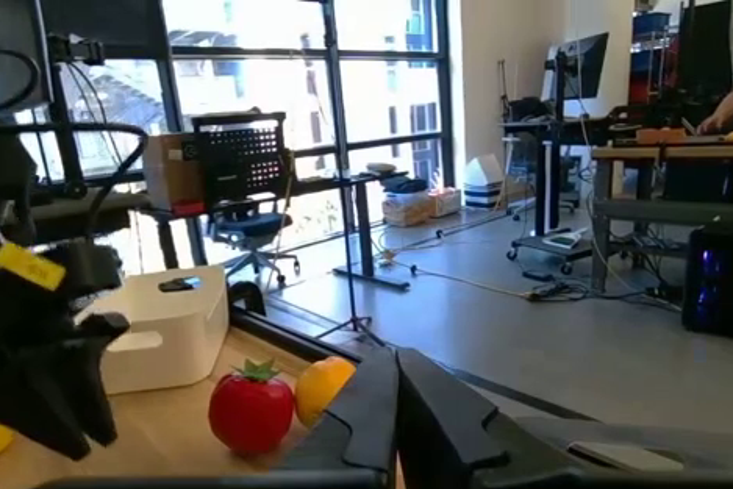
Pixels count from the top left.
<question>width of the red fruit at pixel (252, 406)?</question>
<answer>65 mm</answer>
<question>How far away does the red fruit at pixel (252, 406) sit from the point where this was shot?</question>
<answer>385 mm</answer>
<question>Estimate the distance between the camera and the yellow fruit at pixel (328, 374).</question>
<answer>419 mm</answer>
